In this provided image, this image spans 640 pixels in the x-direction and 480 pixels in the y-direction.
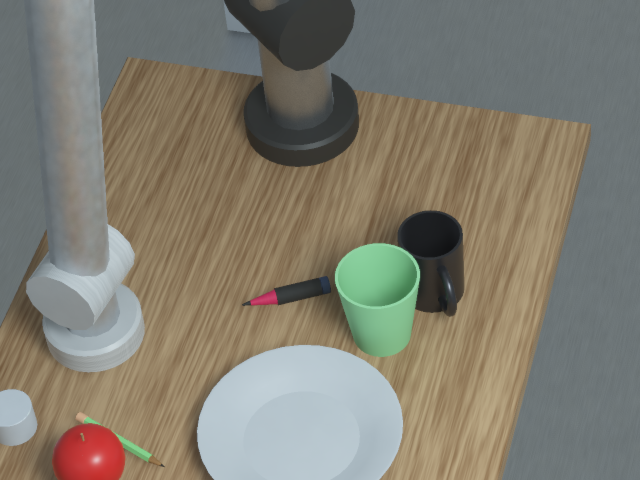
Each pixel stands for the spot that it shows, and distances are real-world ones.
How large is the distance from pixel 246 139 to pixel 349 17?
0.23m

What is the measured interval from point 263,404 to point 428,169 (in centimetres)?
36.2

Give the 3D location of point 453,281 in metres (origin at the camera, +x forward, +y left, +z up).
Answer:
(2.118, -0.138, -0.043)

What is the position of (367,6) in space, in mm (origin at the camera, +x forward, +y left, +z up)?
(3640, -84, 414)

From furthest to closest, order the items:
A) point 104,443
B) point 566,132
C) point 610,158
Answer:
point 610,158 > point 566,132 > point 104,443

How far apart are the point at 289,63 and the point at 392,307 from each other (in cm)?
30.3

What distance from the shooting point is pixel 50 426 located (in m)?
2.08

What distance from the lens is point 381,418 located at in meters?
2.04

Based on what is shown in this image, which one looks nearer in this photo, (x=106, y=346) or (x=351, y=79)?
(x=106, y=346)

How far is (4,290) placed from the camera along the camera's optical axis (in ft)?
10.73

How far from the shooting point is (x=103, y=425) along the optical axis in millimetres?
2081

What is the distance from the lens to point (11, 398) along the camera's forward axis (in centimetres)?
206.8

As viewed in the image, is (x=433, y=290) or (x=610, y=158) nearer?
(x=433, y=290)

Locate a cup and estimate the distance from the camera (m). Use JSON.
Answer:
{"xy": [380, 287], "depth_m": 2.123}

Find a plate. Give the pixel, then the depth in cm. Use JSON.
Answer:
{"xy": [300, 418], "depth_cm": 206.3}

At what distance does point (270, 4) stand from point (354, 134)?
232 millimetres

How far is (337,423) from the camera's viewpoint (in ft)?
6.75

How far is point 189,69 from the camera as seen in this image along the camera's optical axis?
2.41m

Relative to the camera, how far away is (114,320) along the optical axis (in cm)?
211.6
